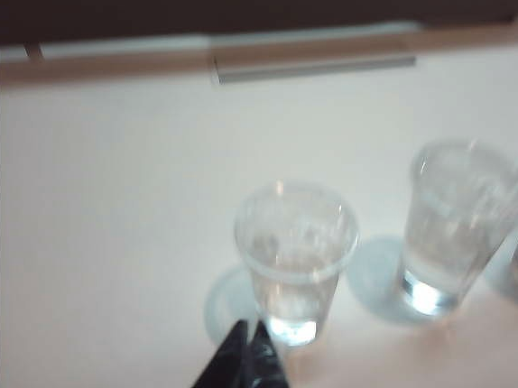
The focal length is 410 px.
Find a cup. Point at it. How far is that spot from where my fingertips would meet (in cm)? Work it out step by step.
Where the fingertips would meet: pixel (251, 336), depth ~ 9.5 cm
Cup: pixel (296, 227), depth ~ 31.5 cm
Ahead = object depth - fingertip depth = 31.5 - 9.5 = 22.0 cm
Right of the fingertips ~ 1.3 cm
Down from the fingertips ~ 0.5 cm
Total distance = sqrt(ahead**2 + right**2 + down**2) = sqrt(22.0**2 + 1.3**2 + 0.5**2) = 22.0 cm
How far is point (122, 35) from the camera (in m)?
0.759
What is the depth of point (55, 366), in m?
0.355
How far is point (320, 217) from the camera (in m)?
0.322
